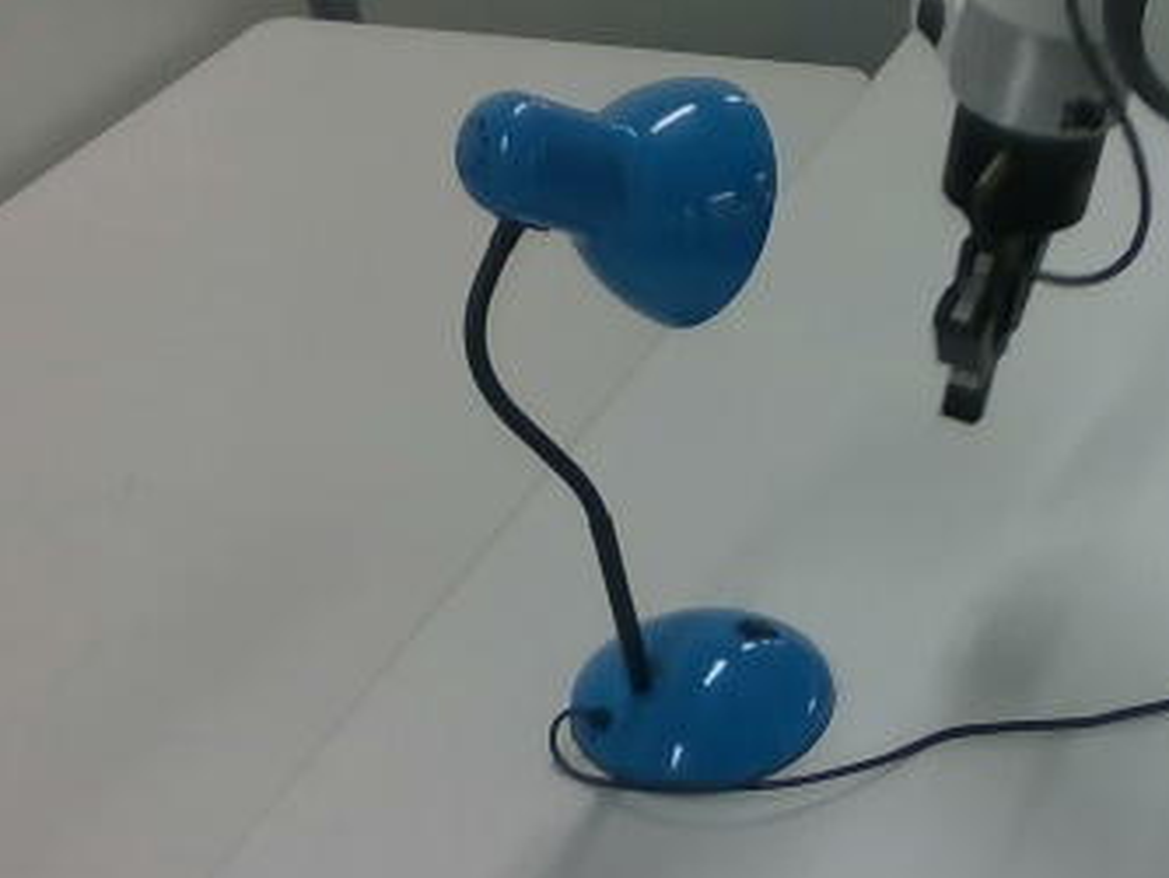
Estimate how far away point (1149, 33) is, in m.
0.862
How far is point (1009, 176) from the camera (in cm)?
101.5
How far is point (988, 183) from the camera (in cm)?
102.1
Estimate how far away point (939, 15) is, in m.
1.036
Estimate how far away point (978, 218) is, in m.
1.033
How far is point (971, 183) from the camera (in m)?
1.027
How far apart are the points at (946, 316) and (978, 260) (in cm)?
3.2
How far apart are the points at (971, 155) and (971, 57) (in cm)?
4.9
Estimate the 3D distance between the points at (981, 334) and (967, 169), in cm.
7.9
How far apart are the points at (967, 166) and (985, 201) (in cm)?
1.9
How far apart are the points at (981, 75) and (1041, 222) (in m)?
0.079
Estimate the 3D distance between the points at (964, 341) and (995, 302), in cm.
2.7
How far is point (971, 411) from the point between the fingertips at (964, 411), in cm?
1.7
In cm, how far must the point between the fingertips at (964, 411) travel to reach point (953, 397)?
2.0
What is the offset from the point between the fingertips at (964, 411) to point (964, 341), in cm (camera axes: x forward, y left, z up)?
-7.9, 0.5, 2.9
